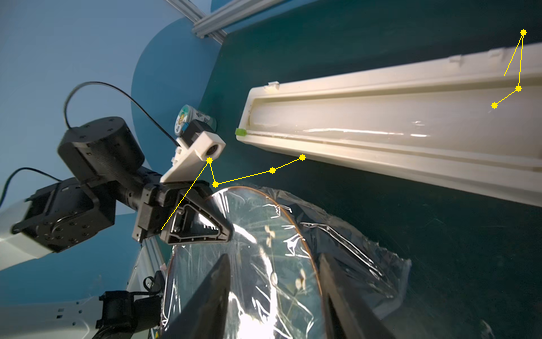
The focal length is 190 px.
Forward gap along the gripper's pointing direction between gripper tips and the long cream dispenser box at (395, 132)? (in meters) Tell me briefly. 0.113 metres more.
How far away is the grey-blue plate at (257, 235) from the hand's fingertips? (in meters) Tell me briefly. Close to 0.083 metres.
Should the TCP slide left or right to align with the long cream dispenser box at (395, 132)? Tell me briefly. Going by the photo, right.
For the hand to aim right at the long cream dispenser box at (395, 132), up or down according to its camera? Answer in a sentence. I'd say up.
